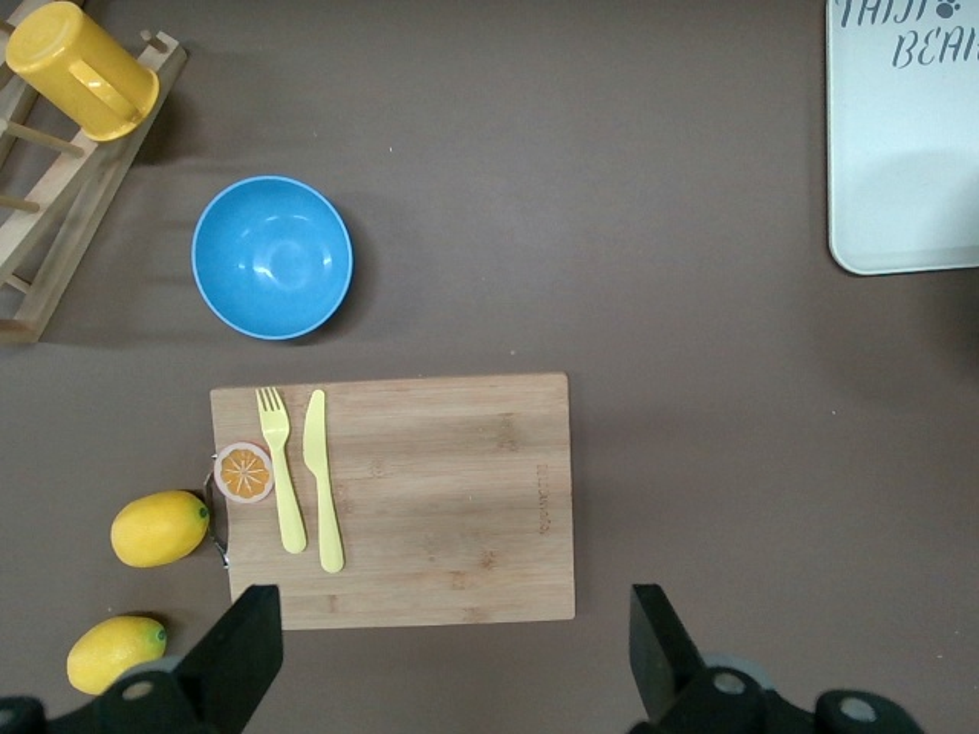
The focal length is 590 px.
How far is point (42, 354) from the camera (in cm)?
55.5
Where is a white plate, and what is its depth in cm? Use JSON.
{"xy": [903, 57], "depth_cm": 52.4}
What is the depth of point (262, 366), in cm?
55.5
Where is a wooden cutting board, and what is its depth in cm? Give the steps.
Pixel: (450, 467)
Opposite edges: (228, 509), (571, 496)
Apparent span = √((571 - 228)² + (509 - 496)²) = 343 px
Physical span ≈ 32.2 cm
Distance = focal length · physical span / apparent span = 590 · 32.2 / 343 = 55.4 cm
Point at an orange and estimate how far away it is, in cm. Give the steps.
Pixel: (242, 467)
Opposite edges: (243, 442), (243, 502)
Apparent span = 502 - 442 = 60 px
Physical span ≈ 5.6 cm
Distance = focal length · physical span / apparent span = 590 · 5.6 / 60 = 55.1 cm
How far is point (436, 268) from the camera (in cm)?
54.5
